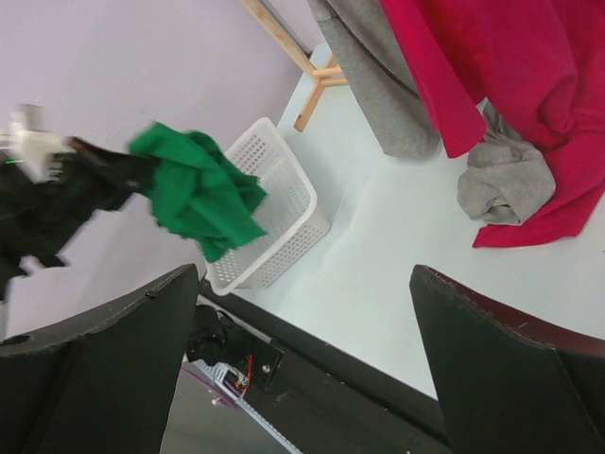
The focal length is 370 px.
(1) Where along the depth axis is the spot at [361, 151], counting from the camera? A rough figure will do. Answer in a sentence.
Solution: It's about 29 inches away.
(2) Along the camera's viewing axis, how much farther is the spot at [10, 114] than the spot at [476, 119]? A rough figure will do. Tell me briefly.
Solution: Close to 12 inches.
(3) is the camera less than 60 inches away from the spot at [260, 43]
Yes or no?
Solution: Yes
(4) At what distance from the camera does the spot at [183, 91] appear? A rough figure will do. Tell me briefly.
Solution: Around 34 inches.
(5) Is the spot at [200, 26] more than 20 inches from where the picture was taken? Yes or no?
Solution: Yes
